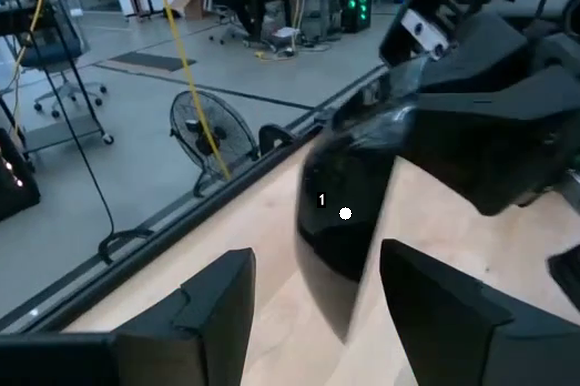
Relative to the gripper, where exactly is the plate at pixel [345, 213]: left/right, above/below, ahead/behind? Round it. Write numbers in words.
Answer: one centimetre right / one centimetre up / zero centimetres forward
